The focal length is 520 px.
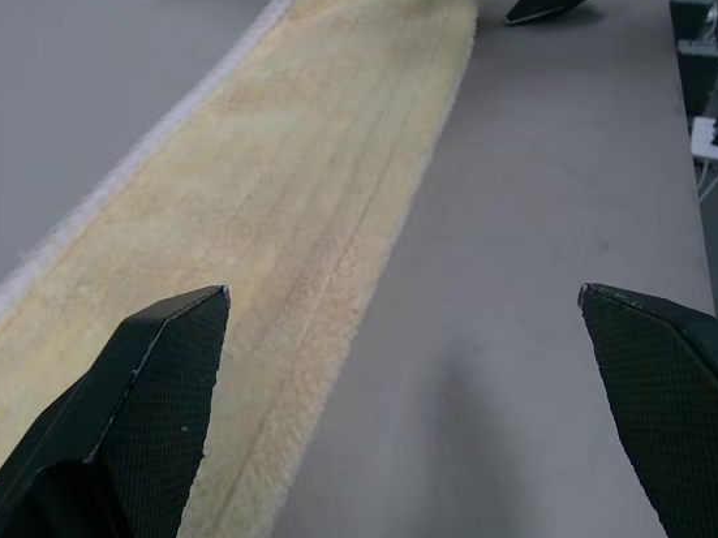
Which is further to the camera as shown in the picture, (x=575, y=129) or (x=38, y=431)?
(x=575, y=129)

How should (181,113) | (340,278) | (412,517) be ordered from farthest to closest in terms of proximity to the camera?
(181,113)
(340,278)
(412,517)

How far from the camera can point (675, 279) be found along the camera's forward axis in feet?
0.537

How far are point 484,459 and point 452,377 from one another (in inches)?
0.97

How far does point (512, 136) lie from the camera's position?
0.717 feet

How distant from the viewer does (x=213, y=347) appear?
9.5cm

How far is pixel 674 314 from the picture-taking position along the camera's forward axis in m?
0.077

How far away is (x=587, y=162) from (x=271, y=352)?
144mm

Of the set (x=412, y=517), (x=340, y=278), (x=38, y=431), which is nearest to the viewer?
(x=38, y=431)

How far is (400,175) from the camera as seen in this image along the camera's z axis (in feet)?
0.684

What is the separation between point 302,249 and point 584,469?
0.364 feet

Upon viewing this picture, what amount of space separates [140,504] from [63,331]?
12.9cm

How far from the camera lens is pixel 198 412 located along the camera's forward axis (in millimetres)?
86

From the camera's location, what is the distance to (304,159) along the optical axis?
21.8cm

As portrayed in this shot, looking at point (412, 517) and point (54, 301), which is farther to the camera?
point (54, 301)

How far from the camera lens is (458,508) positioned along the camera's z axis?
126 mm

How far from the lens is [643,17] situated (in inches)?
10.75

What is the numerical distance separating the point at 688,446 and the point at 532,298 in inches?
3.78

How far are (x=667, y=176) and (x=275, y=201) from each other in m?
0.152

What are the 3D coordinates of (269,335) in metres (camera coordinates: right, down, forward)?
(-0.028, 0.021, 0.161)

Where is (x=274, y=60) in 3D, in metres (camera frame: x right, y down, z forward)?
(-0.046, -0.114, 0.277)

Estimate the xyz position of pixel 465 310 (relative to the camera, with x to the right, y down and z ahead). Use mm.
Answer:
(34, 13, 164)
